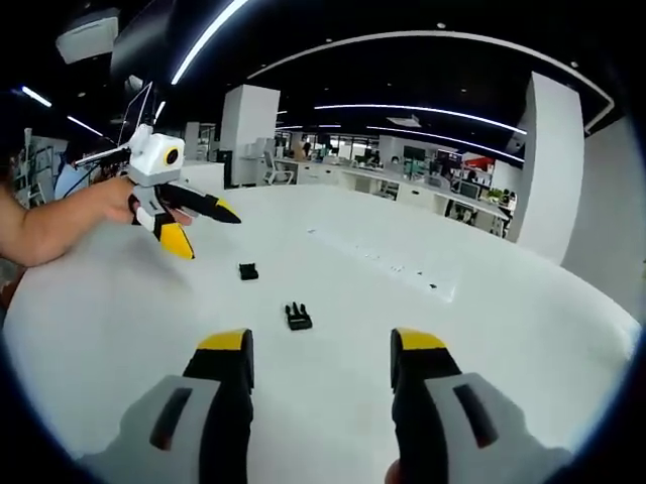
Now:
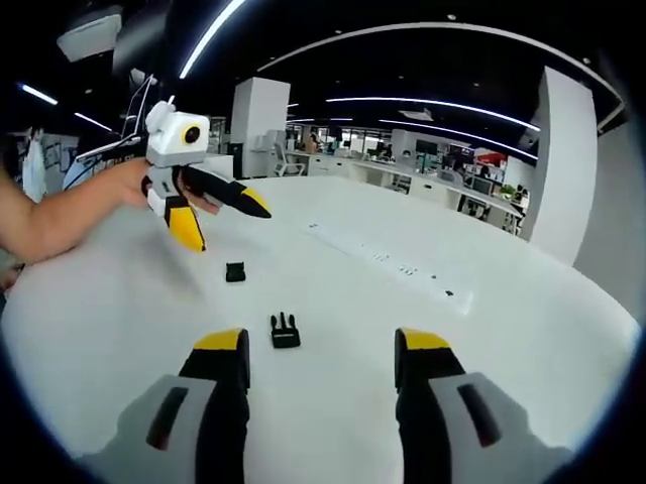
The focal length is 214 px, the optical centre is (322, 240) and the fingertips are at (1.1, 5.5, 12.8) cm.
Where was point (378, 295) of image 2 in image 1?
[372, 289]
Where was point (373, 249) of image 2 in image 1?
[366, 250]
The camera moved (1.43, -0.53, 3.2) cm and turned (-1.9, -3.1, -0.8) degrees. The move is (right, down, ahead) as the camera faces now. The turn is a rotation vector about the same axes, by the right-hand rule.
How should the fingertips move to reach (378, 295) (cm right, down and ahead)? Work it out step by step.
Same point in image 1: (372, 289)
Lens distortion: small
With the camera's turn undone = (372, 289) rotated by (1.9, 3.1, 0.8) degrees = (383, 283)
Shift in y = 283 − 295 = -12 px
Pixels from centre = 283 − 240 = 43 px
Depth = (focal length × move down − pixels from centre × move ahead) / shift = (214 × (-0.53) − 43 × 3.2) / (-12) = (-113.42 − 137.6) / (-12) = -251.02 / (-12) = 20.9 cm
Right of the camera ≈ 5.7 cm
Down from the camera ≈ 5.7 cm
Offset = (right, down, depth) − fingertips = (5.7, 5.7, 20.9) − (1.1, 5.5, 12.8) = (4.6, 0.2, 8.1) cm
If I closed now, would that point be between the fingertips? no
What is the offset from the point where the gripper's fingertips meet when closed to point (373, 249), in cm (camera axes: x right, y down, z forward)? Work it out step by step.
Same point in image 1: (366, 250)
Lens distortion: small
With the camera's turn undone = (366, 250) rotated by (1.9, 3.1, 0.8) degrees = (378, 244)
Shift in x = 378 − 373 = 5 px, too small to triangulate
Depth ≈ 29.4 cm
Right of the camera ≈ 7.3 cm
Down from the camera ≈ 1.2 cm
Offset = (right, down, depth) − fingertips = (7.3, 1.2, 29.4) − (1.1, 5.5, 12.8) = (6.2, -4.3, 16.6) cm
If I closed now, would that point be between the fingertips? no
